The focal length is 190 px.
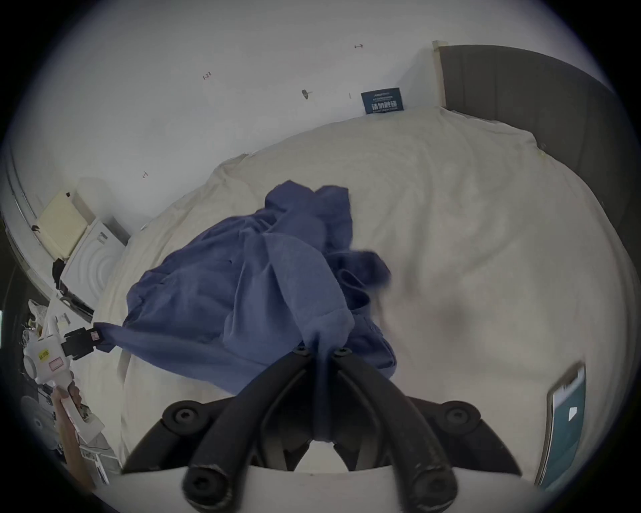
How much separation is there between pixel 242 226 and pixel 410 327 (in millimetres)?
267

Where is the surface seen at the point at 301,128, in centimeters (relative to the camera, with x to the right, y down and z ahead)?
(-8.1, -54.9, 69.4)

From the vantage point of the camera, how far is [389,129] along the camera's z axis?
44.7 centimetres

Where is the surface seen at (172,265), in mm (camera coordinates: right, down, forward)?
(-280, 17, 289)

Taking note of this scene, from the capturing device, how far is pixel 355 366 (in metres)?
0.07

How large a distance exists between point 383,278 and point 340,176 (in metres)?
0.24

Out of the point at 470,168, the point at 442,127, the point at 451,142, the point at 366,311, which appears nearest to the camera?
the point at 366,311

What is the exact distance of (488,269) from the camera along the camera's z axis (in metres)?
0.15

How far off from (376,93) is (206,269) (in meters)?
0.88

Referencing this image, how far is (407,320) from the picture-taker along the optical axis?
158 millimetres

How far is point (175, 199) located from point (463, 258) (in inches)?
49.46

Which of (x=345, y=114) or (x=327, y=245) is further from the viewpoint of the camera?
(x=345, y=114)

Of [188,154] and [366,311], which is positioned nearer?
[366,311]

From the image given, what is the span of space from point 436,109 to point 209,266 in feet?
2.71

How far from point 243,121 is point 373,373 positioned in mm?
924

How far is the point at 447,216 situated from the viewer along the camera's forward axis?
204 mm

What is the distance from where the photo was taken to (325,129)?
1.973 feet

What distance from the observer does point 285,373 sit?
0.232 feet

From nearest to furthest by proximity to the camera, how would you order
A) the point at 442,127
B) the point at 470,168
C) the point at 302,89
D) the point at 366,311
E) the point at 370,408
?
1. the point at 370,408
2. the point at 366,311
3. the point at 470,168
4. the point at 442,127
5. the point at 302,89

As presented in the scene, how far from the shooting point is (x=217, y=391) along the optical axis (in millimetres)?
170

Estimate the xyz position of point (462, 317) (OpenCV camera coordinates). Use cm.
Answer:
(13.3, 5.6, 13.9)

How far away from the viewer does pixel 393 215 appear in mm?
237

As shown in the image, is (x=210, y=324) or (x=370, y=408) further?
(x=210, y=324)
